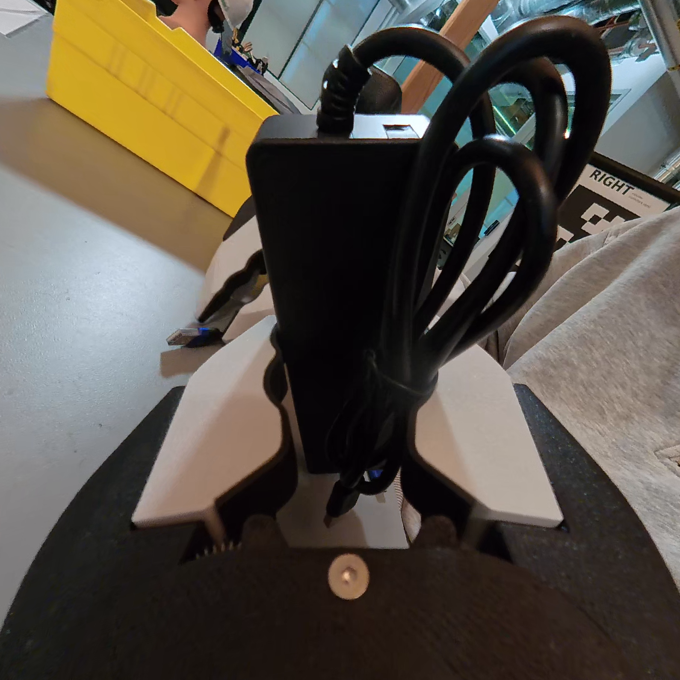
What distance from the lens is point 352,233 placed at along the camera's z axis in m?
0.087

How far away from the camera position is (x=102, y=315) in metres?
0.186

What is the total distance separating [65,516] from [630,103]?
11.837ft

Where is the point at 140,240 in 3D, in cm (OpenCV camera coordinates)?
(-14.2, -7.0, 25.3)

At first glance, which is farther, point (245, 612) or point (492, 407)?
point (492, 407)

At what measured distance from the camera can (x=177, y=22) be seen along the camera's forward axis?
1.375 m

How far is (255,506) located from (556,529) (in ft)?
0.182

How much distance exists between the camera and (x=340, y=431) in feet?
0.386

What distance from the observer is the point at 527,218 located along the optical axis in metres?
0.060

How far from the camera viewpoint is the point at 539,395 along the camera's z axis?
0.301 metres

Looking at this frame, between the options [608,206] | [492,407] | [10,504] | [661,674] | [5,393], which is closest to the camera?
[661,674]

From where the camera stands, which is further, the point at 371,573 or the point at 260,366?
the point at 260,366

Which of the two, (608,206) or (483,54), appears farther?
(608,206)

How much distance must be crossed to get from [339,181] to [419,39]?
0.095 ft

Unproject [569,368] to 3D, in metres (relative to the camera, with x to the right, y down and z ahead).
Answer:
(0.205, 0.026, 0.297)

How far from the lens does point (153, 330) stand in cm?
20.1

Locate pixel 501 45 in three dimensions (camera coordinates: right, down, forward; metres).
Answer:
(0.026, -0.046, 0.054)

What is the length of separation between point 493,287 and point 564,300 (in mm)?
343

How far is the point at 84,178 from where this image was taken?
0.265 meters

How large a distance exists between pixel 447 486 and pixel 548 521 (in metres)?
0.018

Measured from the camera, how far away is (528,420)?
0.079 meters

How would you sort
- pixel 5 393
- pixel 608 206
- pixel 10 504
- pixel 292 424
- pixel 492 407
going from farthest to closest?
pixel 608 206 > pixel 292 424 > pixel 5 393 > pixel 10 504 > pixel 492 407

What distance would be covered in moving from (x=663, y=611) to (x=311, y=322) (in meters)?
0.092
